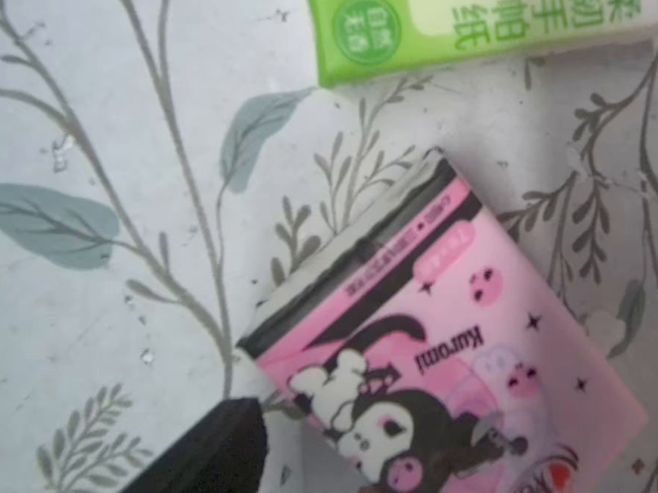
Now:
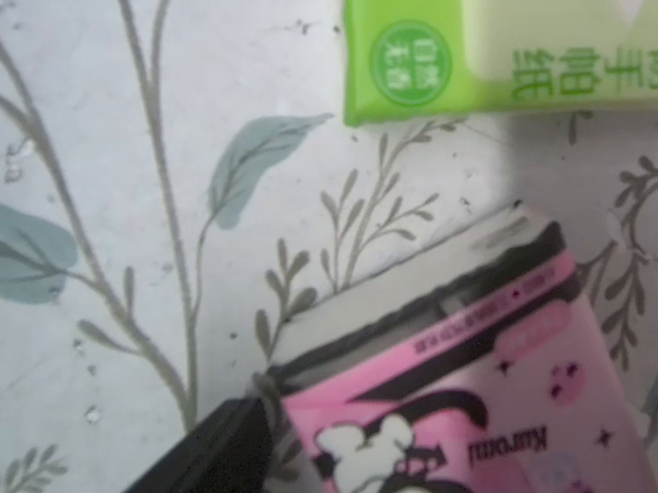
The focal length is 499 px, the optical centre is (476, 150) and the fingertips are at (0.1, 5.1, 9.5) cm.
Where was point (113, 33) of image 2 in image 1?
[125, 39]
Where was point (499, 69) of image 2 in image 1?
[441, 25]
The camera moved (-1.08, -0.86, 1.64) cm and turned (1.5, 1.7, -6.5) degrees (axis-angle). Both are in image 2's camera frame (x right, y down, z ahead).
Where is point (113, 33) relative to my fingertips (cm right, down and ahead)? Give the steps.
In image 1: (125, 39)
Lens distortion: small
With the camera's turn undone = (125, 39) rotated by (-1.5, -1.7, 6.5) degrees = (119, 10)
Parallax in y = 10 − 33 = -23 px
Pixels from centre = 10 − 150 = -140 px
Depth = (focal length × move down − pixels from centre × move ahead) ÷ parallax = (499 × (-0.86) − (-140) × 1.64) ÷ (-23) = (-429.14 − (-229.6)) ÷ (-23) = -199.54 ÷ (-23) = 8.7 cm
Right of the camera = (x − centre x) × depth ÷ focal length = (113 − 476) × 8.7 ÷ 499 = -6.3 cm
Down from the camera = (y − centre y) × depth ÷ focal length = (33 − 150) × 8.7 ÷ 499 = -2.0 cm
From the fingertips = (right, down, depth) − fingertips = (-6.3, -2.0, 8.7) − (0.1, 5.1, 9.5) = (-6.4, -7.1, -0.8) cm
If I closed now, would that point be between the fingertips? no
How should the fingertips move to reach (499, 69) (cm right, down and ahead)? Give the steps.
In image 1: (441, 25)
Lens distortion: small
With the camera's turn undone = (441, 25) rotated by (-1.5, -1.7, 6.5) degrees = (440, 35)
Parallax in x = 440 − 499 = -59 px
Pixels from centre = 440 − 476 = -36 px
Depth = (focal length × move right − pixels from centre × move ahead) ÷ parallax = (499 × (-1.08) − (-36) × 1.64) ÷ (-59) = (-538.92 − (-59.04)) ÷ (-59) = -479.88 ÷ (-59) = 8.1 cm
Right of the camera = (x − centre x) × depth ÷ focal length = (499 − 476) × 8.1 ÷ 499 = 0.4 cm
Down from the camera = (y − centre y) × depth ÷ focal length = (69 − 150) × 8.1 ÷ 499 = -1.3 cm
From the fingertips = (right, down, depth) − fingertips = (0.4, -1.3, 8.1) − (0.1, 5.1, 9.5) = (0.3, -6.4, -1.4) cm
If I closed now, would that point be between the fingertips? no
